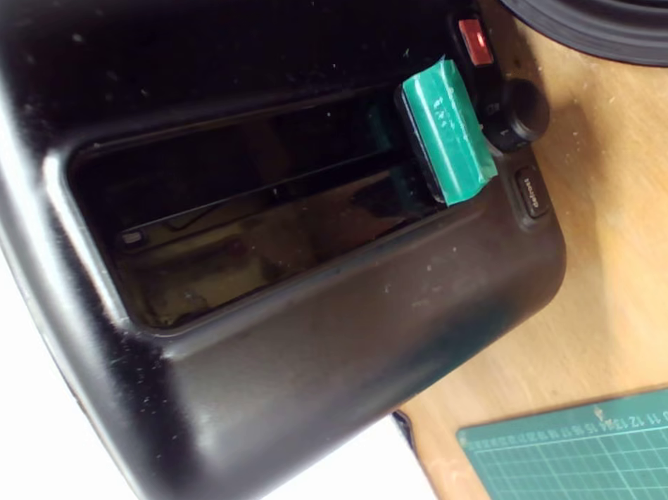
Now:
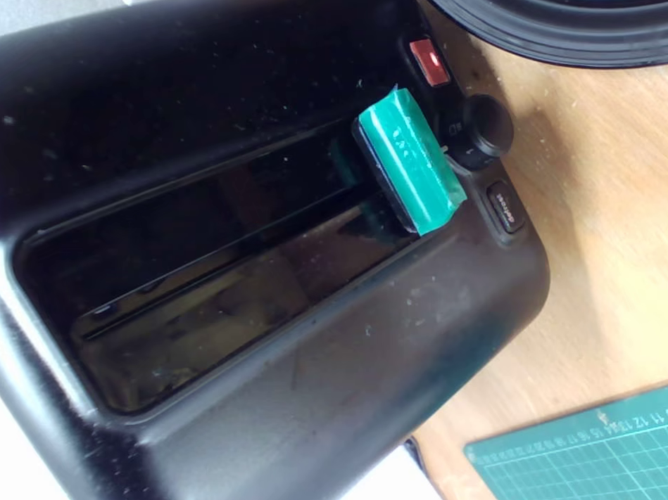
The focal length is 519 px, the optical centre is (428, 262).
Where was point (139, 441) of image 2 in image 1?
[164, 354]
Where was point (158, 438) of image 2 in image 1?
[182, 354]
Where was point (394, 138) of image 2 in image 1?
[434, 108]
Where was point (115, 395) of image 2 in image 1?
[146, 309]
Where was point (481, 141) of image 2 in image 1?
[517, 123]
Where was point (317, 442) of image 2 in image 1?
[327, 385]
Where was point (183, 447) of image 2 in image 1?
[204, 367]
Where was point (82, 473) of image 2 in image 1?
[105, 378]
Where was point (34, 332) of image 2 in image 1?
[78, 238]
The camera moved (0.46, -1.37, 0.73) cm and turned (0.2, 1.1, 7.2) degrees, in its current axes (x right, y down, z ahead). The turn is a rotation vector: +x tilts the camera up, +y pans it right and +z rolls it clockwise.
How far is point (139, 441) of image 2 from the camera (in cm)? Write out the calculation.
Match in image 1: (164, 354)
Lens distortion: small
Without the rotation = (164, 354) rotated by (-0.2, -1.1, -7.2) degrees = (165, 390)
Disparity in y = 390 - 441 = -51 px
Pixels from centre = 390 - 262 = 128 px
Depth = (focal length * move down - pixels from centre * move ahead) / disparity = (519 * (-1.37) - 128 * 0.73) / (-51) = (-711.03 - 93.44) / (-51) = -804.47 / (-51) = 15.8 cm
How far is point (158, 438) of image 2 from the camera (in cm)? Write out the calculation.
Match in image 1: (182, 354)
Lens distortion: small
Without the rotation = (182, 354) rotated by (-0.2, -1.1, -7.2) degrees = (183, 388)
Disparity in y = 388 - 438 = -50 px
Pixels from centre = 388 - 262 = 126 px
Depth = (focal length * move down - pixels from centre * move ahead) / disparity = (519 * (-1.37) - 126 * 0.73) / (-50) = (-711.03 - 91.98) / (-50) = -803.01 / (-50) = 16.1 cm
